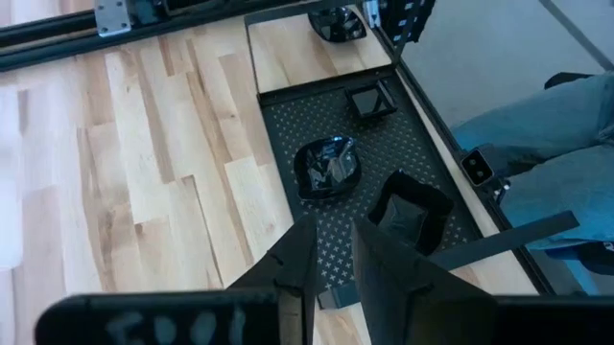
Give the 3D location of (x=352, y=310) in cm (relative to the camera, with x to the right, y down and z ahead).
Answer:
(5.1, 16.3, 37.1)

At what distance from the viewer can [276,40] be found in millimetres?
537

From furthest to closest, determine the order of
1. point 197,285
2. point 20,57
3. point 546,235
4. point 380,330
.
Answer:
1. point 20,57
2. point 197,285
3. point 546,235
4. point 380,330

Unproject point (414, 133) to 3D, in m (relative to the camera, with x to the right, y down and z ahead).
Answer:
(0.160, -0.064, 0.472)

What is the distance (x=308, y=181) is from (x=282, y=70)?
0.212m

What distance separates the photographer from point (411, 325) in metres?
0.060

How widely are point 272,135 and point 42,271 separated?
334mm

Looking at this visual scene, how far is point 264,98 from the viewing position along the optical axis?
0.484 meters

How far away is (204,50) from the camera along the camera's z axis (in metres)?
0.522

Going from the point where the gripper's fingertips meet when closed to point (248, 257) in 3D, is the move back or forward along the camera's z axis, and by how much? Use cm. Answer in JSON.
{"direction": "forward", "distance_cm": 28.2}

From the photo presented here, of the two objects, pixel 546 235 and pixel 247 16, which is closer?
pixel 546 235

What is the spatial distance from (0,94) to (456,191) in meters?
0.693

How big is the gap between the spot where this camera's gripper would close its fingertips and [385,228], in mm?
315

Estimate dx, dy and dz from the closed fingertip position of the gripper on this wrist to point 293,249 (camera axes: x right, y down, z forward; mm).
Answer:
(-14, 0, -31)

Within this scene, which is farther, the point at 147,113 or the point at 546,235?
the point at 147,113

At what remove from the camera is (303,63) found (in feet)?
1.703

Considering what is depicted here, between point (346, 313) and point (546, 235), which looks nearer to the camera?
point (546, 235)

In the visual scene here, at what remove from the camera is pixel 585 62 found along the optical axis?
1.571m

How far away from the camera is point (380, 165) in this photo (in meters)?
0.449

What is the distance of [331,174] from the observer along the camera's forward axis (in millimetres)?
412

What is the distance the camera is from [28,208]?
40.2 centimetres

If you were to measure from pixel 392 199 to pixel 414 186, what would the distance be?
0.111 feet

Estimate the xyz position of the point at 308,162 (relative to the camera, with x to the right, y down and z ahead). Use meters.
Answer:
(-0.002, -0.017, 0.418)

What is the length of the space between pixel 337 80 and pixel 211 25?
0.248 m

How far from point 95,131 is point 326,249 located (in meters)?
0.376

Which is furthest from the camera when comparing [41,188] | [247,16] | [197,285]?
[41,188]

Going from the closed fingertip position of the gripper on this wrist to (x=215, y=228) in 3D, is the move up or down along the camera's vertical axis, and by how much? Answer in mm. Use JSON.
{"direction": "down", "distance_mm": 50}
